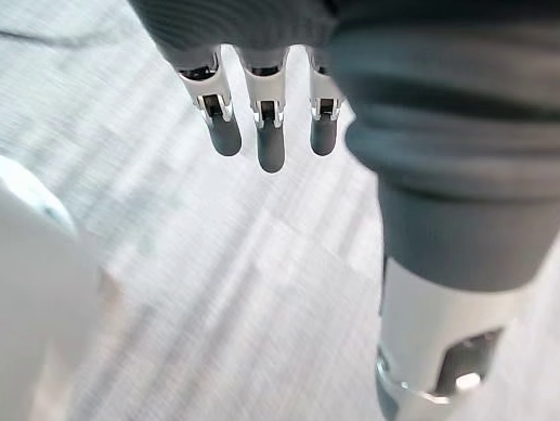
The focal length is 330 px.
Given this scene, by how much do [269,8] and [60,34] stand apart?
2.181ft

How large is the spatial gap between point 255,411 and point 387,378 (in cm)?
64.2

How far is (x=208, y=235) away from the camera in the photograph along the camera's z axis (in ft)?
2.041

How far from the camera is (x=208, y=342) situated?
23.42 inches

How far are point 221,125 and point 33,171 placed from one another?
509 millimetres

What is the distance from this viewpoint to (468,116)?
0.163 ft

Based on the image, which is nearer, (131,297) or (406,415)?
(406,415)

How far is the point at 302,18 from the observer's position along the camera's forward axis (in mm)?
65

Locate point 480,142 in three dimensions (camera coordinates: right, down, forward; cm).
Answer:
(3.0, -1.0, 5.0)

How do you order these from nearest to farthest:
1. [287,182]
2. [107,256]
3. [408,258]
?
[408,258], [107,256], [287,182]

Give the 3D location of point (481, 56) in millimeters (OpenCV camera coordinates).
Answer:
(28, -21, 46)

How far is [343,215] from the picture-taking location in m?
0.784

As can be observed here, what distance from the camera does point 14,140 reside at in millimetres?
507

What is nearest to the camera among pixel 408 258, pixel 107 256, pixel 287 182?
pixel 408 258

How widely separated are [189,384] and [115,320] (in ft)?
0.560

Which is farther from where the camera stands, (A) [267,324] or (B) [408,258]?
(A) [267,324]

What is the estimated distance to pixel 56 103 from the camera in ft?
1.776

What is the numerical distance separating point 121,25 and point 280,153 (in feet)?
1.968

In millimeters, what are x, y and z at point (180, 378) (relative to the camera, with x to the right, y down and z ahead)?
(-173, 292, 565)

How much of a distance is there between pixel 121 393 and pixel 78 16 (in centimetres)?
63.5

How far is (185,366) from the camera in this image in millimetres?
572

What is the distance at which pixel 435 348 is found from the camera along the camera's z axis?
6.6 cm

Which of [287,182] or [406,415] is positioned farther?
[287,182]
